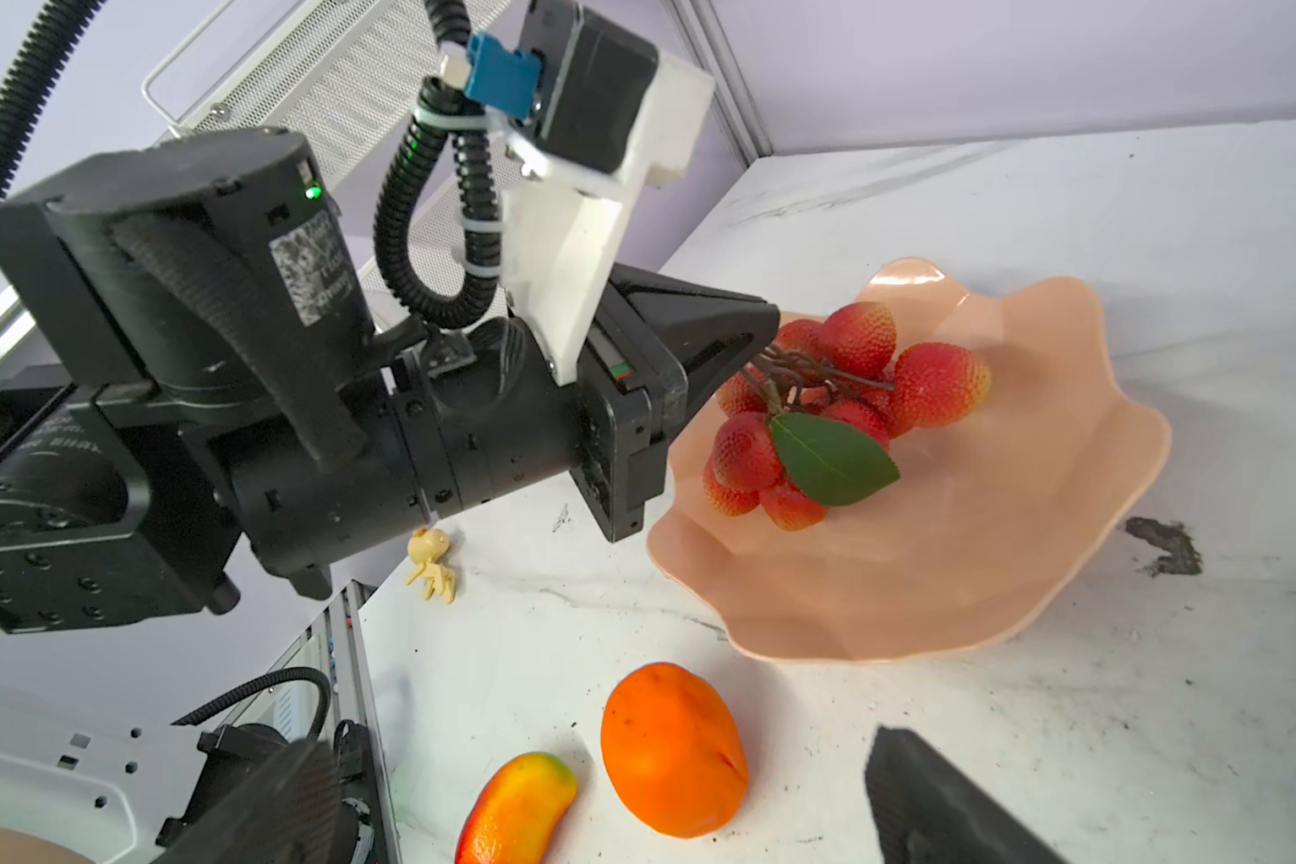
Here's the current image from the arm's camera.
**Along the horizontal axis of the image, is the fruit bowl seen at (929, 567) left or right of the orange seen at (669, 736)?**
right

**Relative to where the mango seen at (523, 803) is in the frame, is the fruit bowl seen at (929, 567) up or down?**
up

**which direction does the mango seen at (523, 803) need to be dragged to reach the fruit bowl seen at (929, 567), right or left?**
right

